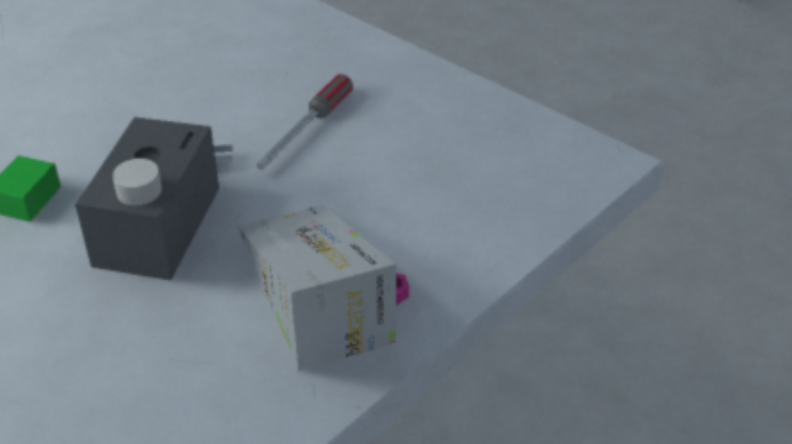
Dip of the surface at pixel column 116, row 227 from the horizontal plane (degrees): 90
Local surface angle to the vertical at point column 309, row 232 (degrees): 64
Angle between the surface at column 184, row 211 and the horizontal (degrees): 90
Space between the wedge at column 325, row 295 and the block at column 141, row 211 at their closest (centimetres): 3
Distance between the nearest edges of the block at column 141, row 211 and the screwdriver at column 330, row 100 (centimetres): 3
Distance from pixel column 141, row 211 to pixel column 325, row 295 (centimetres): 15
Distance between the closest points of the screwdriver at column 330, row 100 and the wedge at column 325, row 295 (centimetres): 5
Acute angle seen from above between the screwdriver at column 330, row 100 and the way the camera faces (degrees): 28
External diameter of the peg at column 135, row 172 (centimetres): 3
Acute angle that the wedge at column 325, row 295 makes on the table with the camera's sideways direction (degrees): 68
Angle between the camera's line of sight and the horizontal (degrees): 42
